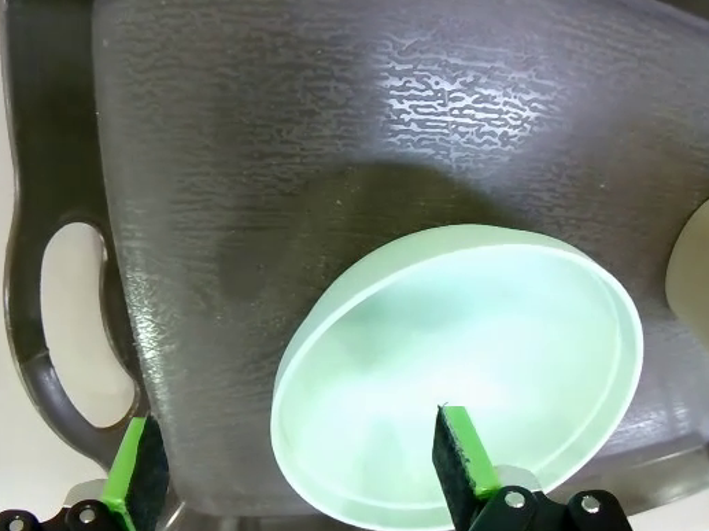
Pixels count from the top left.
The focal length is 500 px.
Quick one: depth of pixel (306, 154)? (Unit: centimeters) 15.1 cm
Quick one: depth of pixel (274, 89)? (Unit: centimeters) 14.1 cm
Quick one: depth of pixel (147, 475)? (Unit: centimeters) 11.2 cm
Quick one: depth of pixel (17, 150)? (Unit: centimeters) 11.4 cm
